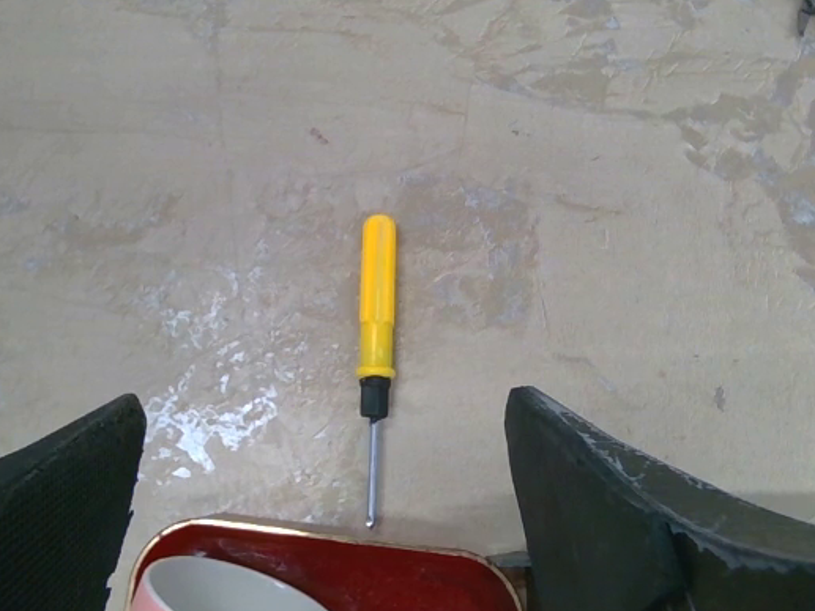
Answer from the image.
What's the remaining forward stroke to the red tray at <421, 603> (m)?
0.015 meters
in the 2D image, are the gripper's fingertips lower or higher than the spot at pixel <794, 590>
higher
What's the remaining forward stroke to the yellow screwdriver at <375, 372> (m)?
0.100 meters
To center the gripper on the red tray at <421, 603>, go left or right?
right
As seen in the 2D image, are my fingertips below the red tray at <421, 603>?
no
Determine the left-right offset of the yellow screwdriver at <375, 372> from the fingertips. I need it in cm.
right 1.3 centimeters
